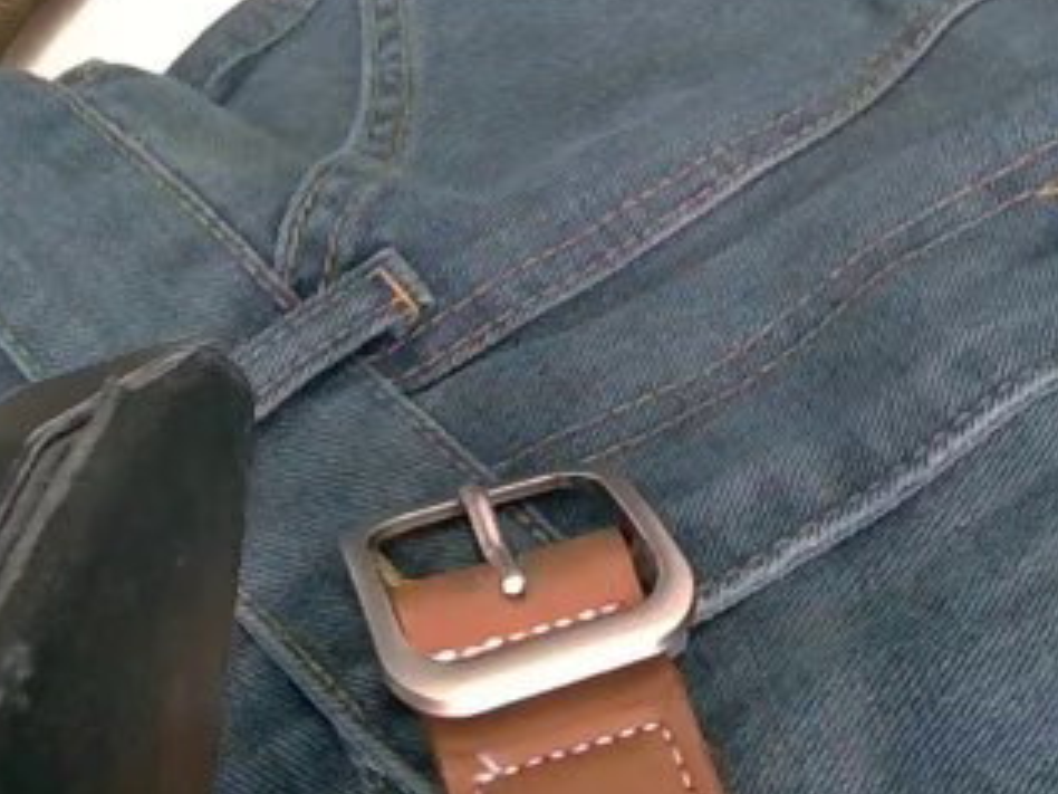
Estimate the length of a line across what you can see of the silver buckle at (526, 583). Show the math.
True size: about 4.2 cm
Endpoints: (373, 633), (672, 536)
Size in pixels = sqrt((672 - 373)^2 + (633 - 536)^2) = 314 px
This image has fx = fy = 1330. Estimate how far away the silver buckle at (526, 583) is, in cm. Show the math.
Depth = focal length * true size / size in pixels = 1330 * 4.2 / 314 = 17.8 cm
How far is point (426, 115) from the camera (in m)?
0.293
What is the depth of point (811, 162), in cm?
25.8
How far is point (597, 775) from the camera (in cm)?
15.9
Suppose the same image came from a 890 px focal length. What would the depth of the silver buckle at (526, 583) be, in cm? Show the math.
Depth = focal length * true size / size in pixels = 890 * 4.2 / 314 = 11.9 cm
